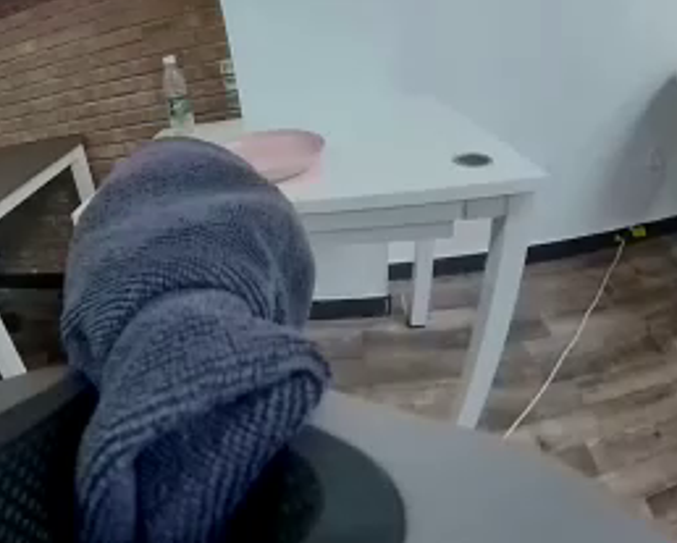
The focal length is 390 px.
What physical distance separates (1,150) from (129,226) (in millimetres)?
1662

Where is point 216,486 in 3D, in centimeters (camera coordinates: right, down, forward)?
(-2.0, 4.3, 7.5)

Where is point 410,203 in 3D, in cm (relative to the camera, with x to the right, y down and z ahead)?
(11.0, -9.8, 63.4)

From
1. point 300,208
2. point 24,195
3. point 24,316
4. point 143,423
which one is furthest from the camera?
point 24,316

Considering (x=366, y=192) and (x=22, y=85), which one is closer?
(x=366, y=192)

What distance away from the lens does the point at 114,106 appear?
116.4 centimetres

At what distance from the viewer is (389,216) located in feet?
2.139

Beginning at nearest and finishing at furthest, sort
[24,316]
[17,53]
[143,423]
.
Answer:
[143,423], [17,53], [24,316]

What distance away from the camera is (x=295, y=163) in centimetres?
74.7

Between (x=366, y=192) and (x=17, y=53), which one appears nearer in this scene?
(x=366, y=192)

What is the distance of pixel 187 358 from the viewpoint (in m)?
0.068

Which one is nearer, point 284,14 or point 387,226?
point 387,226

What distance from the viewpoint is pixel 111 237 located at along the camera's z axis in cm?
8.4

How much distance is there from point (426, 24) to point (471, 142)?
684 mm

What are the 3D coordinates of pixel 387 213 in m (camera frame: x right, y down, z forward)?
(0.075, -0.086, 0.648)

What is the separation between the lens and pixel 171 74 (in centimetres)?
88.9

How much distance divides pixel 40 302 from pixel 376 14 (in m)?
1.771

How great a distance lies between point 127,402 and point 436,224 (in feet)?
2.212

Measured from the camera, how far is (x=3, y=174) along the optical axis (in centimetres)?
88.0

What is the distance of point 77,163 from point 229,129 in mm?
694

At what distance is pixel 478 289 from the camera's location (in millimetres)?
1640

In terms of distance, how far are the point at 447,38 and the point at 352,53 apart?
40.0 centimetres

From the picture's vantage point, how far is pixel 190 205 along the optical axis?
0.090 m
